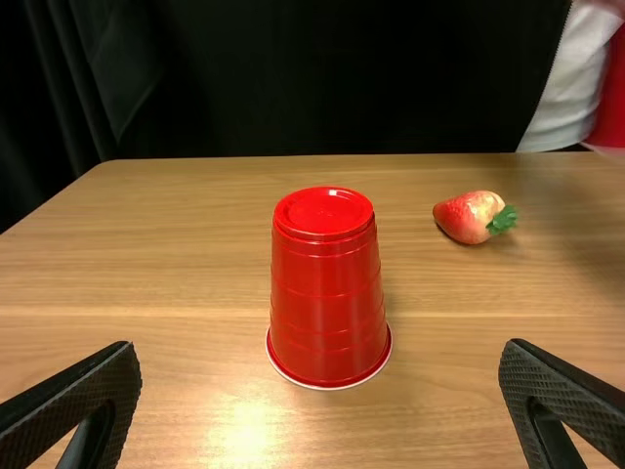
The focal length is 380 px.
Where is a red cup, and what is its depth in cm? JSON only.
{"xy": [328, 334], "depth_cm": 23.7}
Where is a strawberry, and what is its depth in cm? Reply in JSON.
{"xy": [472, 217], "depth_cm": 36.8}
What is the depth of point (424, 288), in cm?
33.6
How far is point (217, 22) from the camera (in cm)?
57.7
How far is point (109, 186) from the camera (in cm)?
54.9
